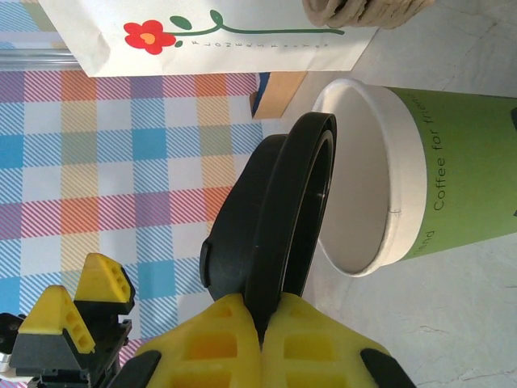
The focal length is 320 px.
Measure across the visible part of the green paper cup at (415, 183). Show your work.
Actual size ≈ 6.6 cm
Opposite edges: (415, 90), (415, 256)
Size in pixels = 256 − 90 = 166 px
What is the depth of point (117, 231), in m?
0.781
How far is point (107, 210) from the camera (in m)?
0.788
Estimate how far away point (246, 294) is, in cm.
8.1
